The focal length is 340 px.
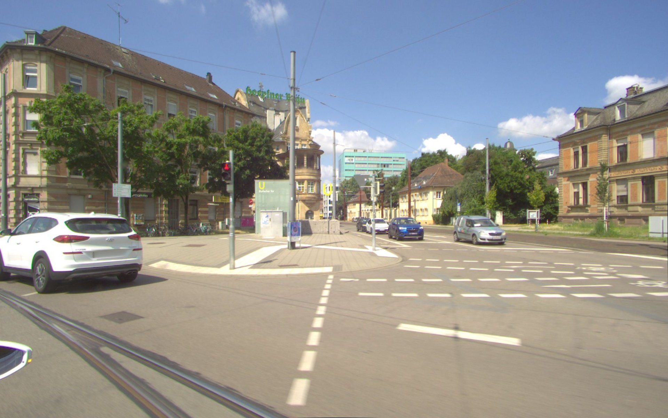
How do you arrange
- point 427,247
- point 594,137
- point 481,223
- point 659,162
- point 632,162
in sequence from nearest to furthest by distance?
point 427,247 → point 481,223 → point 659,162 → point 632,162 → point 594,137

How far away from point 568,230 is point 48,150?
153ft

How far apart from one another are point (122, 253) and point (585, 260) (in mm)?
14066

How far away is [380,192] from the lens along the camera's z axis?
16.2m

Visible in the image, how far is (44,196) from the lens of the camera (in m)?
29.6

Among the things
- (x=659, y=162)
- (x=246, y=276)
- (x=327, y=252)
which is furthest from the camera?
(x=659, y=162)

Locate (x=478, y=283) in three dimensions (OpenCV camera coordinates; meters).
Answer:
(3.45, 1.55, 8.16)

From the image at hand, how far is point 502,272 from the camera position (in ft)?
31.6

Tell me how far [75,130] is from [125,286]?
74.4ft

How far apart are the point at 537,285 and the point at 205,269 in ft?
29.6

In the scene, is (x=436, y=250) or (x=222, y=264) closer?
(x=222, y=264)

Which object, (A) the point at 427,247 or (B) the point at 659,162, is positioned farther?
(B) the point at 659,162

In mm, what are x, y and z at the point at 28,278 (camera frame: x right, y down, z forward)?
(-7974, 1568, 8913)

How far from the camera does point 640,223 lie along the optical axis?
113 ft

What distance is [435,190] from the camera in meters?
68.4

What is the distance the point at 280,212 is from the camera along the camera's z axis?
24.8 m

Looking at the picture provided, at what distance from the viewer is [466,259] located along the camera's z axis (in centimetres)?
1305

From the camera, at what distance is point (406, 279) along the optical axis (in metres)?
8.88

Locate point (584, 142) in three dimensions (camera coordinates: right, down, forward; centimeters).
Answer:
(2911, -811, 3977)

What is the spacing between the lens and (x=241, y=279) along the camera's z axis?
8.96m

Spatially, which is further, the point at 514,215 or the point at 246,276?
the point at 514,215

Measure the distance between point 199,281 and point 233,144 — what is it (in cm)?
2923

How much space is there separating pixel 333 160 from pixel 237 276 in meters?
38.9
